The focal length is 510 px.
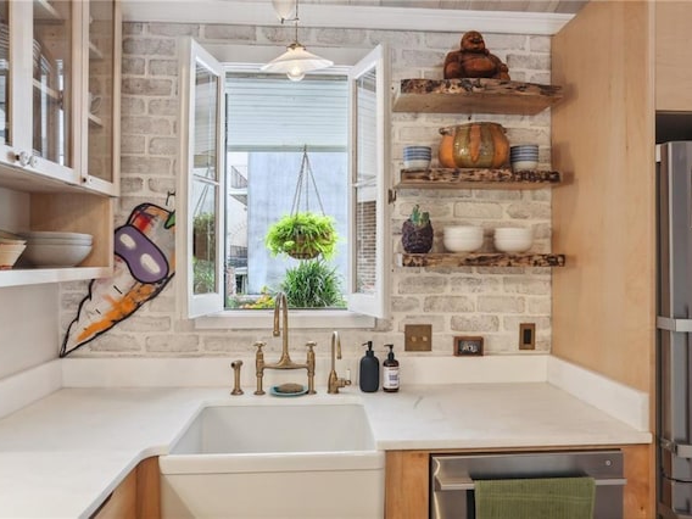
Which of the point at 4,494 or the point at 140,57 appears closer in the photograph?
the point at 4,494

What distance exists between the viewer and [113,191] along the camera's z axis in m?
1.95

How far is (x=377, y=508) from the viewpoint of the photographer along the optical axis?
1498mm

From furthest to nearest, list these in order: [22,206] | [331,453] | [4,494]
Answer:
1. [22,206]
2. [331,453]
3. [4,494]

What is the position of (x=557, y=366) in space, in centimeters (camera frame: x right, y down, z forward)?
(88, 44, 208)

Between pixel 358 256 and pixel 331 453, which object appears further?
pixel 358 256

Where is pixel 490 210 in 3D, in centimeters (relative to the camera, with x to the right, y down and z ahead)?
(63, -21, 218)

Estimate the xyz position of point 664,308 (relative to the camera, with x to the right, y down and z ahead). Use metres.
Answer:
(0.97, 0.15, 1.52)

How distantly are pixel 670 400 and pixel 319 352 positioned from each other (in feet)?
4.15

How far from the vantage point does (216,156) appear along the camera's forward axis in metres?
2.19

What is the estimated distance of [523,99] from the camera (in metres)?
2.00

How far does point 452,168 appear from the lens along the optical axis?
1.99m

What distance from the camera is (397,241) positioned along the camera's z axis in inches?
85.4

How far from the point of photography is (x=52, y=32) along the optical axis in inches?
61.1

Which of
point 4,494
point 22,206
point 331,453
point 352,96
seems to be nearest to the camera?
point 4,494

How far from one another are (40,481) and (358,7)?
6.51 ft

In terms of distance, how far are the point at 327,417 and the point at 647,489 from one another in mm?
1092

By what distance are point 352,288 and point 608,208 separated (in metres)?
1.05

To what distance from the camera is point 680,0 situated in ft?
5.13

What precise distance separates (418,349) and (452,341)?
15cm

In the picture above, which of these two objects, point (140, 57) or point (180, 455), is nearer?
point (180, 455)

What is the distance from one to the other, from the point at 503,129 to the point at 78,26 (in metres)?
1.59

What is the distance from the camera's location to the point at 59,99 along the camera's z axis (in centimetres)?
160
